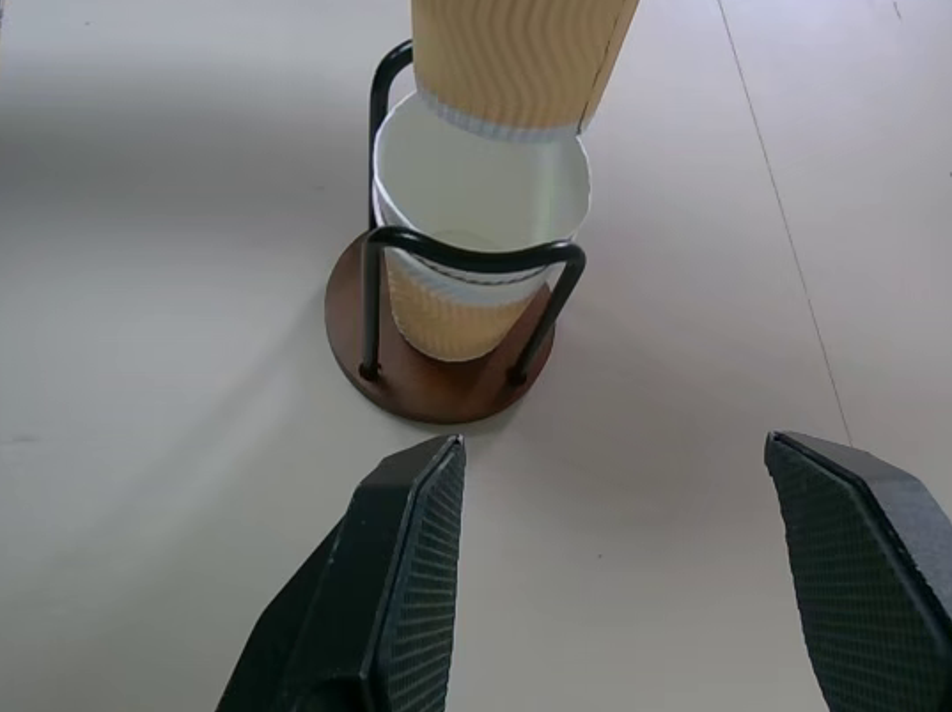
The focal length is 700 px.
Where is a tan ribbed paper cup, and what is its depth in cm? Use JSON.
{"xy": [518, 38], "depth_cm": 15.9}
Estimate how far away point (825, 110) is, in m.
0.45
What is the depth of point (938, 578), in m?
0.07
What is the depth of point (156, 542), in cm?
26.4
